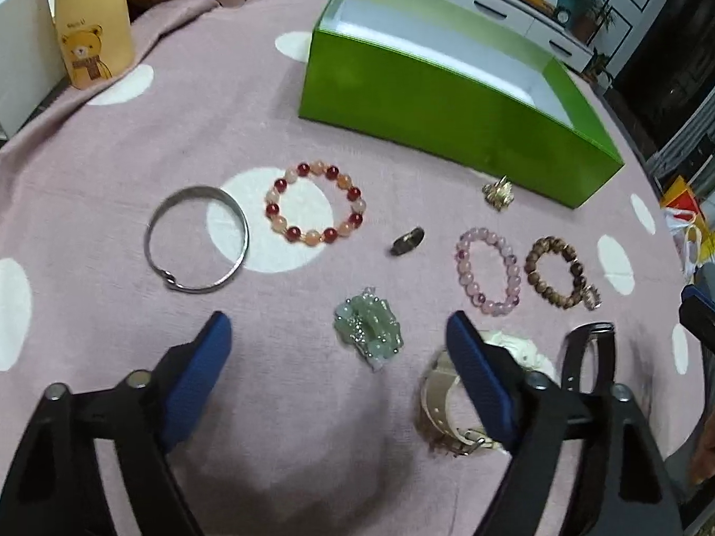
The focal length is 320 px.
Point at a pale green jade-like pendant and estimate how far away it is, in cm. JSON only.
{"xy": [369, 329], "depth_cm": 15.0}
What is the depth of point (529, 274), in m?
0.198
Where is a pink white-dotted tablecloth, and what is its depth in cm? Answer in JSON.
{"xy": [75, 168], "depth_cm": 16.2}
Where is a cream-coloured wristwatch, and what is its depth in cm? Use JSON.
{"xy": [444, 398], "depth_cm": 12.4}
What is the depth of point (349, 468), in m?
0.119
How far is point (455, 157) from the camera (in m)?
0.234
